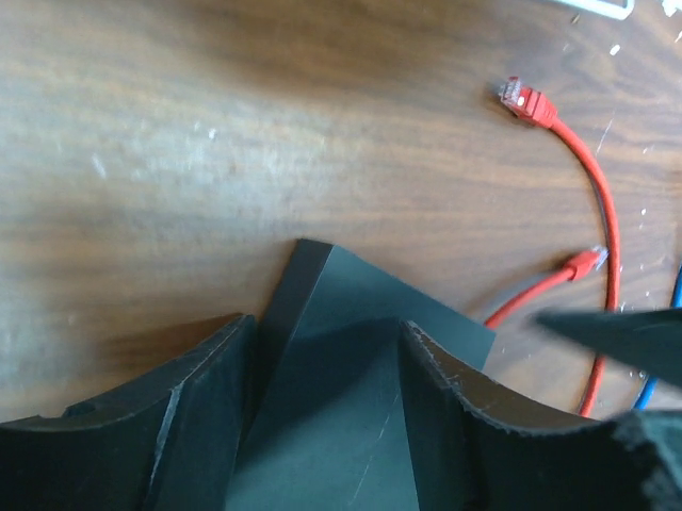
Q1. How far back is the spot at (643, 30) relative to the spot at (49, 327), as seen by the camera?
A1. 6.0 inches

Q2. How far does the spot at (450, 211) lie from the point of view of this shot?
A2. 7.9 inches

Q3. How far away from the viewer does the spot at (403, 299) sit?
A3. 6.2 inches

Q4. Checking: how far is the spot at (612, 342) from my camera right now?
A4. 6.2 inches

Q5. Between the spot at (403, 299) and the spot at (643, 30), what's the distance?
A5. 10.6 inches

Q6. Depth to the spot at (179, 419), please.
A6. 3.2 inches

